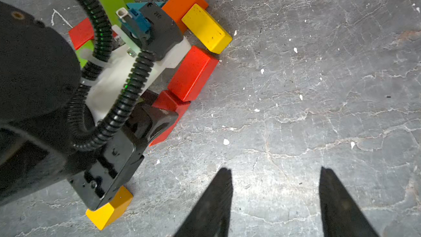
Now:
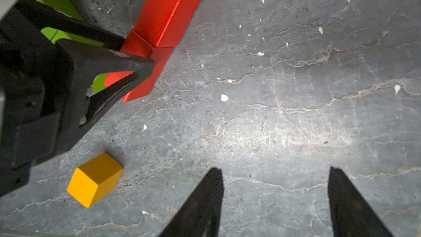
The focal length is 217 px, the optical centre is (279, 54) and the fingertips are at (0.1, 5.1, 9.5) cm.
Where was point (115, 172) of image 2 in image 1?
[127, 200]
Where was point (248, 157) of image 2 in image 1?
[240, 192]
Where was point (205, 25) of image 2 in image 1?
[218, 84]
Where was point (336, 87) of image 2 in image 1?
[310, 140]
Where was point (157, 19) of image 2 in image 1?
[185, 82]
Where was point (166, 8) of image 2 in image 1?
[193, 74]
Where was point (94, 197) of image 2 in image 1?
[108, 221]
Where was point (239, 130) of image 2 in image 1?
[235, 169]
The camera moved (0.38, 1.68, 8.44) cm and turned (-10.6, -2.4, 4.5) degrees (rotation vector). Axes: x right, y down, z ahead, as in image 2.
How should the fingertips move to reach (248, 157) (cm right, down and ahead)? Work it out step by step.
Same point in image 1: (240, 192)
Lens distortion: small, but non-square pixels can throw off triangulation
Depth by eye ≈ 21.4 cm
Right of the camera ≈ -3.1 cm
Down from the camera ≈ 9.5 cm
From the fingertips = (right, down, depth) - fingertips = (-3.1, 9.5, 21.4) - (0.1, 5.1, 9.5) = (-3.2, 4.4, 11.9) cm
Between the fingers? no
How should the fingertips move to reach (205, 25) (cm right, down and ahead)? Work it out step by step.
Same point in image 1: (218, 84)
Lens distortion: small
With the camera's turn undone = (218, 84) rotated by (10.6, 2.4, -4.5) degrees = (229, 48)
Parallax in x = 229 - 205 = 24 px
Pixels from centre = 229 - 279 = -50 px
Depth = (focal length * move right - pixels from centre * move ahead) / parallax = (217 * 0.38 - (-50) * 8.44) / 24 = (82.46 - (-422)) / 24 = 504.46 / 24 = 21.0 cm
Right of the camera ≈ -7.1 cm
Down from the camera ≈ -2.6 cm
From the fingertips = (right, down, depth) - fingertips = (-7.1, -2.6, 21.0) - (0.1, 5.1, 9.5) = (-7.2, -7.7, 11.5) cm
Between the fingers? no
